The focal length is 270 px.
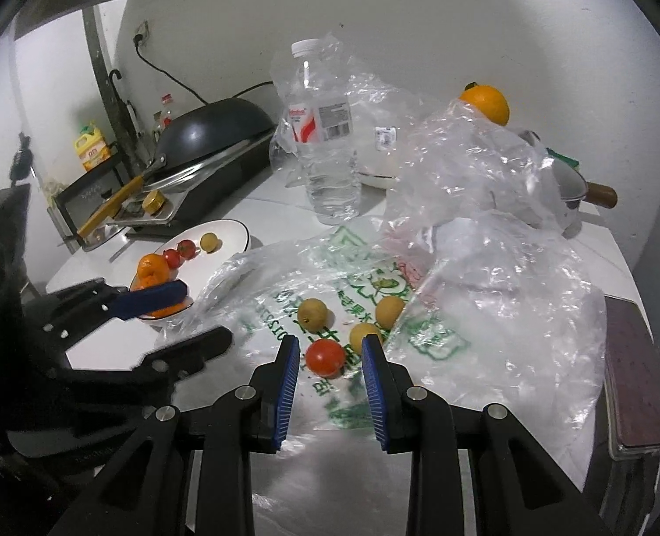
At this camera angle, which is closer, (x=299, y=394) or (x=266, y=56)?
(x=299, y=394)

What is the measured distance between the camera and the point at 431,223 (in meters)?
0.205

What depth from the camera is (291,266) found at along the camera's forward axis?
267mm

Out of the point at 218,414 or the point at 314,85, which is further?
the point at 314,85

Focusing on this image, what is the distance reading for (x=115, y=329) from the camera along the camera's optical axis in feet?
0.884

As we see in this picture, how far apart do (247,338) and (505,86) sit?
24.02 inches

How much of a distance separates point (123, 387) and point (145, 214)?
39.3 centimetres

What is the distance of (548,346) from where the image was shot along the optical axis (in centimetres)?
11.5

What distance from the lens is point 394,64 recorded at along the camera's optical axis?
16.97 inches

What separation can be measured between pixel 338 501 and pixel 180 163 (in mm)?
562

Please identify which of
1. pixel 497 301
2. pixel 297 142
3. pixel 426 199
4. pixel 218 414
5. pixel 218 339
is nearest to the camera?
pixel 218 414

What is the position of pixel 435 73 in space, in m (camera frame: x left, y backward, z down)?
(-0.212, -0.409, -0.393)

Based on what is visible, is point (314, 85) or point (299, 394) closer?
point (299, 394)

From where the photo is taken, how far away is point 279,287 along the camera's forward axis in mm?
262

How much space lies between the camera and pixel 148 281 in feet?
0.834

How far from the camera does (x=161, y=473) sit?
0.040m

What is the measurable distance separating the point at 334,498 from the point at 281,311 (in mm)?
169

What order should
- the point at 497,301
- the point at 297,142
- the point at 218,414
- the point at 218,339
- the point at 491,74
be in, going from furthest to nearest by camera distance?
the point at 491,74 > the point at 297,142 > the point at 497,301 > the point at 218,339 > the point at 218,414

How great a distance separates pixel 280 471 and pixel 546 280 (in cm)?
21.1

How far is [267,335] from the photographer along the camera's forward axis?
0.227m

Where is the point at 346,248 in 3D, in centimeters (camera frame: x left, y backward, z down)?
(-1.7, -26.5, -1.9)

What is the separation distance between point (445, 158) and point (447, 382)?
0.169 metres

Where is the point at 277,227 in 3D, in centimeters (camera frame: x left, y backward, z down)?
(7.2, -36.4, -5.6)
